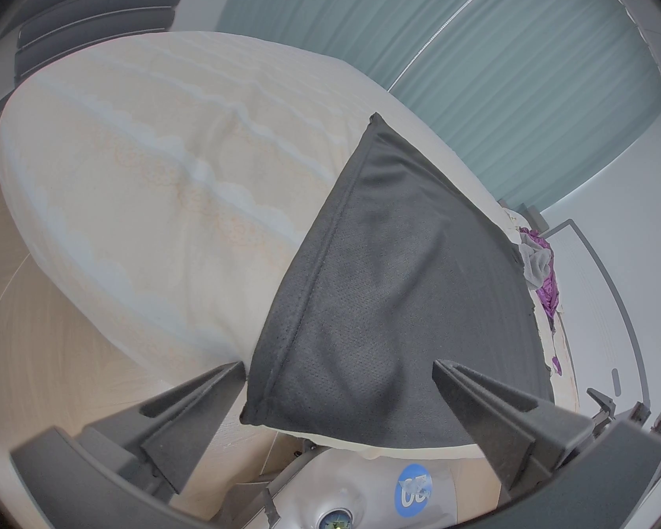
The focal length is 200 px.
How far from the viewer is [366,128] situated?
277 millimetres

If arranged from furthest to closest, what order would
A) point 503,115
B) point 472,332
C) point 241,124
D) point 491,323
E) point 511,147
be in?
point 511,147
point 503,115
point 491,323
point 472,332
point 241,124

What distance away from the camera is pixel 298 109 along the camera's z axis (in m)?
0.206

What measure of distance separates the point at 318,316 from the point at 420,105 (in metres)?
1.710

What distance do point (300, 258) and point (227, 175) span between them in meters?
0.070

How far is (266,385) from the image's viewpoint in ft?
0.256

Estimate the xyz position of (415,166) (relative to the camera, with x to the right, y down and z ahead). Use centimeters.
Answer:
(13.3, -15.5, 28.9)

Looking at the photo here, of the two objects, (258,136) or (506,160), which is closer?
(258,136)

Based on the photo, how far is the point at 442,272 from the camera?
0.178 meters

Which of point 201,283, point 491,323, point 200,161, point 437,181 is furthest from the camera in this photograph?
point 437,181

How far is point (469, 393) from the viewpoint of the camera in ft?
0.193

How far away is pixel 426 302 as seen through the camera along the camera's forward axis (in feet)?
0.477

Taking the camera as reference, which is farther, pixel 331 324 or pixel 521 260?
pixel 521 260

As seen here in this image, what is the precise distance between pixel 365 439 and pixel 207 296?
10.7 cm

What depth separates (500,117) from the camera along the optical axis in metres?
0.991

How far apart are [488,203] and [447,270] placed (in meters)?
0.859

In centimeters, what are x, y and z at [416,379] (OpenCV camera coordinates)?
(5.3, 7.2, 11.1)

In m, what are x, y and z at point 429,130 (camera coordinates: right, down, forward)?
(0.493, -0.677, 0.853)

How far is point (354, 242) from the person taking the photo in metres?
0.138

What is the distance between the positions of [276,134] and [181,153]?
3.36 inches

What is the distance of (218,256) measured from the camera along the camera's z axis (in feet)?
0.303

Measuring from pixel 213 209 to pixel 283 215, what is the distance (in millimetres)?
41

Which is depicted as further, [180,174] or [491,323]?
[491,323]
